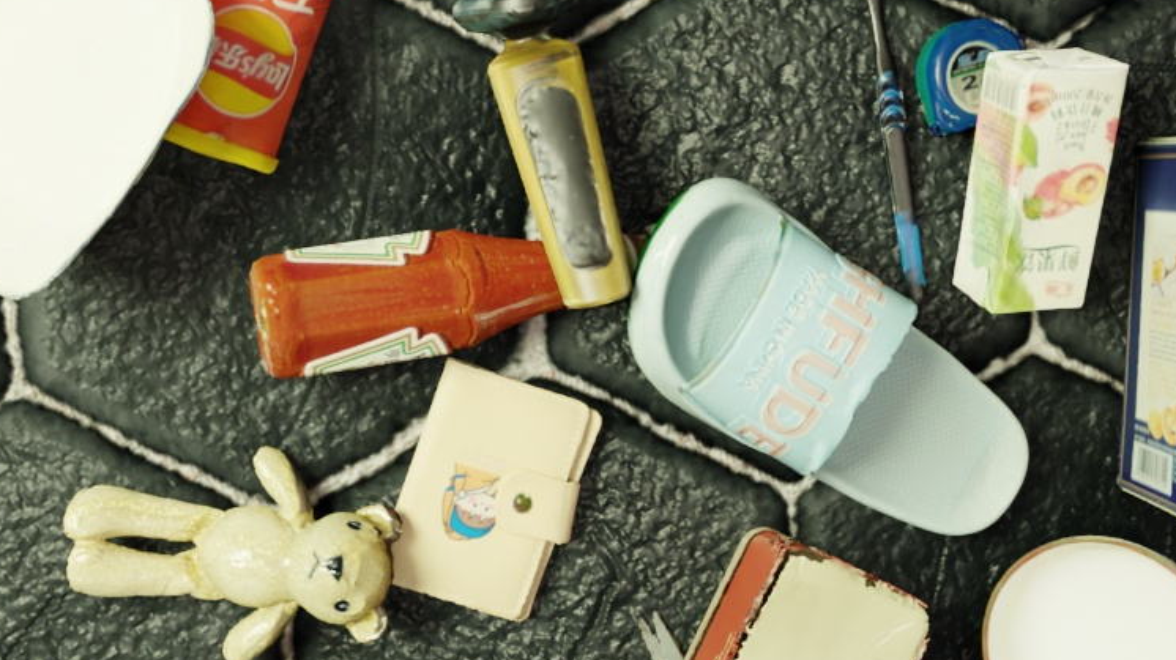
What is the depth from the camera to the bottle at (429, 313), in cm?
68.3
